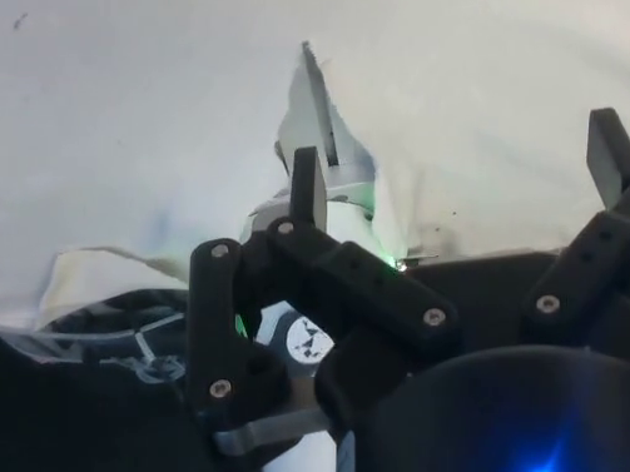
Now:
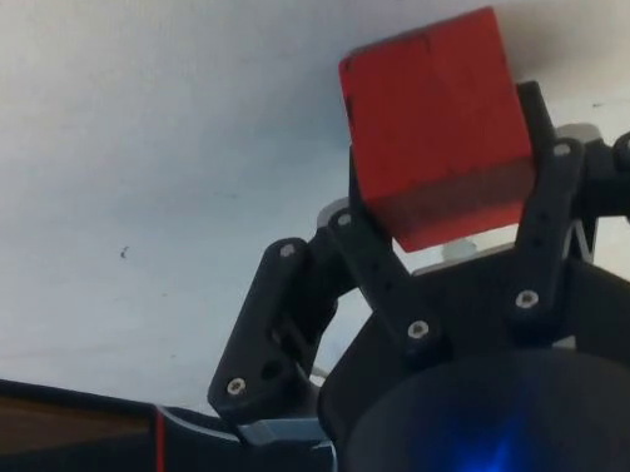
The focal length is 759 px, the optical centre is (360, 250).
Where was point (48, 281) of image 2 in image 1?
out of view
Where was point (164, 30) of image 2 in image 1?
out of view
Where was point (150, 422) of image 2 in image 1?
out of view
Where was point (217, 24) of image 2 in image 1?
out of view
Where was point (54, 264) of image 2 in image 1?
out of view
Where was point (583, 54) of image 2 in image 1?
out of view
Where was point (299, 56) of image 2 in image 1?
out of view
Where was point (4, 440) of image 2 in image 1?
out of view
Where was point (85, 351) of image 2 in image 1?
out of view
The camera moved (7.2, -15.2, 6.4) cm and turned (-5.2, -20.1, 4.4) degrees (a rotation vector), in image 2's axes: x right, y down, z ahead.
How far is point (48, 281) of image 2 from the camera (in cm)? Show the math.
Same point in image 1: out of view, so can't triangulate
Estimated depth ≈ 39.6 cm
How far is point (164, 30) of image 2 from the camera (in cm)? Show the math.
Same point in image 1: out of view, so can't triangulate
Estimated depth ≈ 22.0 cm
